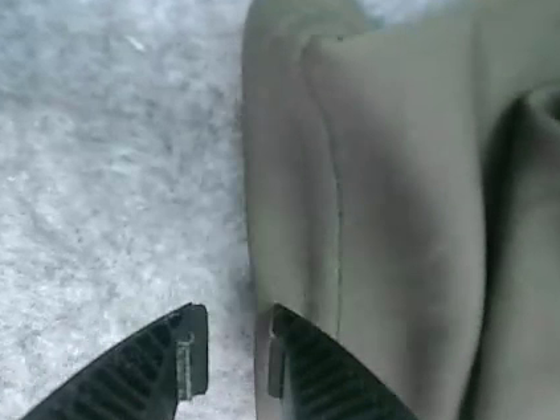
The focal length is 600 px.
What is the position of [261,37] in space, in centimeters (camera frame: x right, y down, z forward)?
(-0.3, -2.9, 10.1)

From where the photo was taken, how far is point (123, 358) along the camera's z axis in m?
0.107

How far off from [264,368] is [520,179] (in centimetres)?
7.4

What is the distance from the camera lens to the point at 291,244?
12.4cm

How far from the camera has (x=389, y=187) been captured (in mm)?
111

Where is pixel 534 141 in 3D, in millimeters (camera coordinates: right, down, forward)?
(42, -11, 103)

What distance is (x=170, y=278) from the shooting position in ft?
0.436

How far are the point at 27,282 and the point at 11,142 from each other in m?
0.036

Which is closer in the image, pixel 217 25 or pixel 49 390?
pixel 217 25

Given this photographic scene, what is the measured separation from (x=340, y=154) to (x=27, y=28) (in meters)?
0.060

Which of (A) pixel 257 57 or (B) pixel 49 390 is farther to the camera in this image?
(B) pixel 49 390

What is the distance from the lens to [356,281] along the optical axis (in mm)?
127

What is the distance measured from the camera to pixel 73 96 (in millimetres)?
110

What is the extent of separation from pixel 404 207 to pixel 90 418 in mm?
66

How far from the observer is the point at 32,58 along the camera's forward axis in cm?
10.6

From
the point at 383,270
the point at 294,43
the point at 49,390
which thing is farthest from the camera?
the point at 49,390

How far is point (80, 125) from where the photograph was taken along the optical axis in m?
0.113
